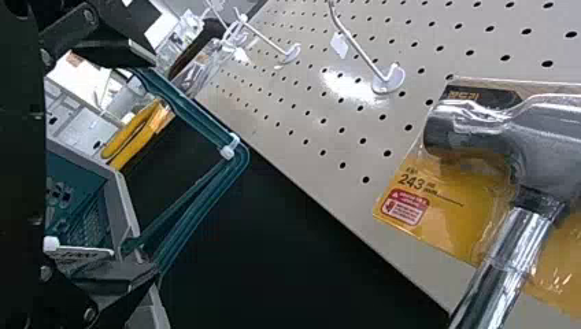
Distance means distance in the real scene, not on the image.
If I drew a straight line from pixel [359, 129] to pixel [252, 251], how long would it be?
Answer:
~16cm.
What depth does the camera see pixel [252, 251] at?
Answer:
~29cm.
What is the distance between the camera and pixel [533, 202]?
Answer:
~10cm.
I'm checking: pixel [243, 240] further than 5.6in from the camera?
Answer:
Yes.
